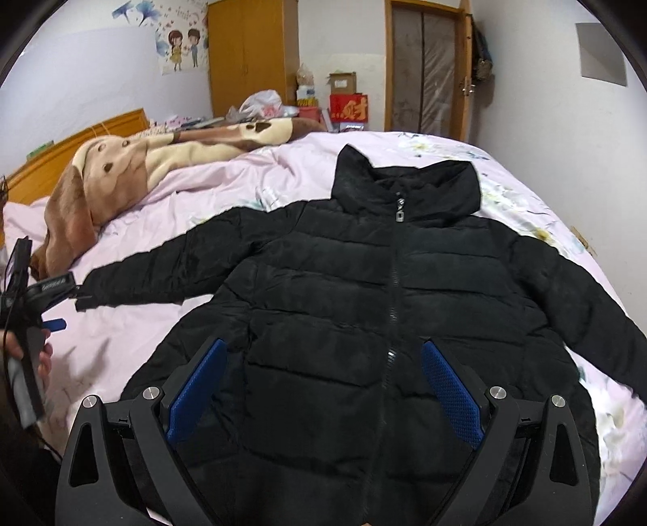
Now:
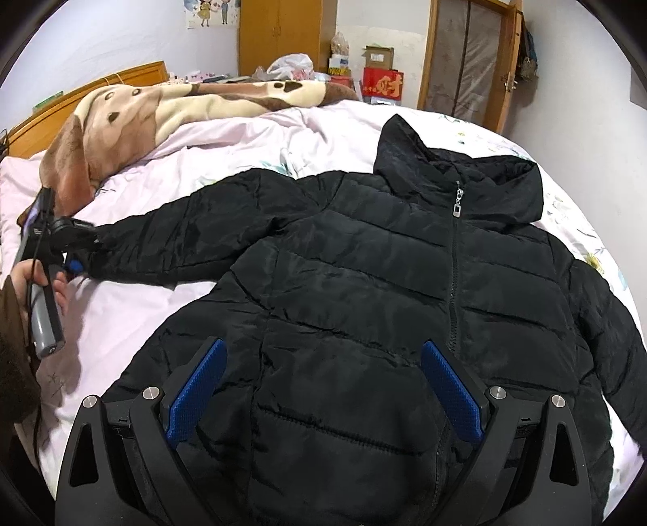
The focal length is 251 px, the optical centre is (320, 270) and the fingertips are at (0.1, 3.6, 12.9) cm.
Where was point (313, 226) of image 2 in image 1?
[282, 245]
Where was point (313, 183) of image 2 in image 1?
[281, 213]
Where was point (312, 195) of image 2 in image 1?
[281, 222]
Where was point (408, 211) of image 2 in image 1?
[356, 223]
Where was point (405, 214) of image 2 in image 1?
[354, 226]
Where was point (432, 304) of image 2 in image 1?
[376, 288]
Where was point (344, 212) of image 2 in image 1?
[305, 231]
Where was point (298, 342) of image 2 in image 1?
[275, 321]
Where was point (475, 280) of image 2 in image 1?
[414, 267]
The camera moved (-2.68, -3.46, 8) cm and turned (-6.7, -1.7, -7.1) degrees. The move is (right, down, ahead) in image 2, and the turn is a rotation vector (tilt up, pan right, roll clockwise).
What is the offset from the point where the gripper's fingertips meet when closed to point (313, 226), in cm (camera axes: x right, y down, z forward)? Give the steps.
In image 1: (282, 245)
Lens distortion: small
Corrected for the turn = (282, 245) rotated by (6.7, 1.7, 7.1) degrees = (294, 211)
Disparity in x = 294 − 313 = -19 px
Pixels from centre = 294 − 320 = -26 px
Depth = (focal length × move right − pixels from centre × move ahead) / disparity = (251 × (-2.68) − (-26) × 8) / (-19) = (-672.68 − (-208)) / (-19) = -464.68 / (-19) = 24.5 cm
Right of the camera = (x − centre x) × depth / focal length = (313 − 320) × 24.5 / 251 = -0.7 cm
Down from the camera = (y − centre y) × depth / focal length = (226 − 270) × 24.5 / 251 = -4.3 cm
Offset = (right, down, depth) − fingertips = (-0.7, -4.3, 24.5) − (0.1, 3.6, 12.9) = (-0.8, -7.9, 11.6) cm
Is that point where the fingertips would close? no
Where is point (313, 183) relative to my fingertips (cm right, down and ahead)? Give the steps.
In image 1: (281, 213)
Lens distortion: small
Corrected for the turn = (281, 213) rotated by (6.7, 1.7, 7.1) degrees = (297, 177)
Disparity in x = 297 − 313 = -16 px
Pixels from centre = 297 − 320 = -23 px
Depth = (focal length × move right − pixels from centre × move ahead) / disparity = (251 × (-2.68) − (-23) × 8) / (-16) = (-672.68 − (-184)) / (-16) = -488.68 / (-16) = 30.5 cm
Right of the camera ≈ -0.9 cm
Down from the camera ≈ -11.2 cm
Offset = (right, down, depth) − fingertips = (-0.9, -11.2, 30.5) − (0.1, 3.6, 12.9) = (-1.0, -14.8, 17.6) cm
Is that point where the fingertips would close? no
